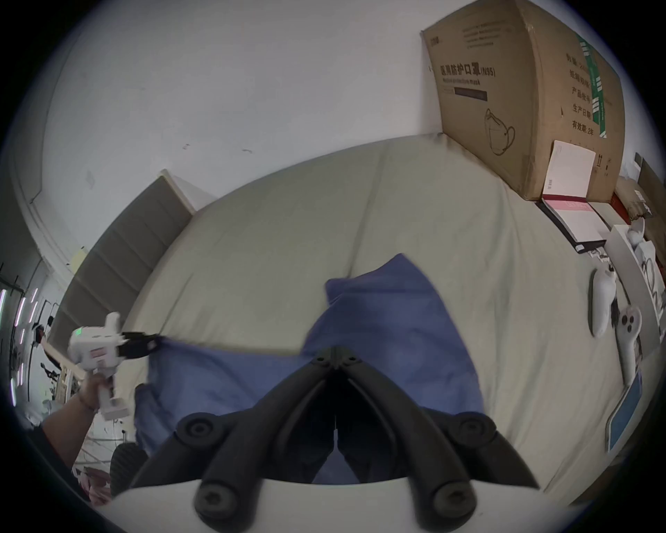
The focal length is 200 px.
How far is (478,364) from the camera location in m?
0.166

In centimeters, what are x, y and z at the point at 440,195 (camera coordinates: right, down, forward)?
(23.5, -15.6, 37.1)

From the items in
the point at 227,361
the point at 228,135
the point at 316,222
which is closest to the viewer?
the point at 227,361

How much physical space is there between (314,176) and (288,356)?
59.8 cm

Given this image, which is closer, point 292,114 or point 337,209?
point 337,209

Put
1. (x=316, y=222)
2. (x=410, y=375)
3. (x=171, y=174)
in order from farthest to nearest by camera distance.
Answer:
(x=171, y=174) > (x=316, y=222) > (x=410, y=375)

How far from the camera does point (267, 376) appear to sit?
0.759ft

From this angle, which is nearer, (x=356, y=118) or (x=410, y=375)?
(x=410, y=375)

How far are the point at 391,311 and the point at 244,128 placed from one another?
0.999 meters

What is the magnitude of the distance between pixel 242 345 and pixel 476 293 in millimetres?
358

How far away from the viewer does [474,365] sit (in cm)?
16.7

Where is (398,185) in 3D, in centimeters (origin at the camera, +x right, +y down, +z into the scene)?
(16.0, -20.1, 44.3)

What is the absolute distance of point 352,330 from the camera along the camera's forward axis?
0.238 m

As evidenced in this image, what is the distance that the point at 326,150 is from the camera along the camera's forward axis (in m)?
0.814

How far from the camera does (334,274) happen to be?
321mm

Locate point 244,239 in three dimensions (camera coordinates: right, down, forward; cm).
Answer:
(-24.7, -7.5, 51.1)

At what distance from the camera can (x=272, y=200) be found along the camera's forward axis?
2.057 feet

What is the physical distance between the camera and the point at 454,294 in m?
0.231

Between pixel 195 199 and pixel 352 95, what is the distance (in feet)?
3.563

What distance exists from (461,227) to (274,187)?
661 mm

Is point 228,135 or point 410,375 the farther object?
point 228,135

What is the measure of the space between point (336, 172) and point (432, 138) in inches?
17.35

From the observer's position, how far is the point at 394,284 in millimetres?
266
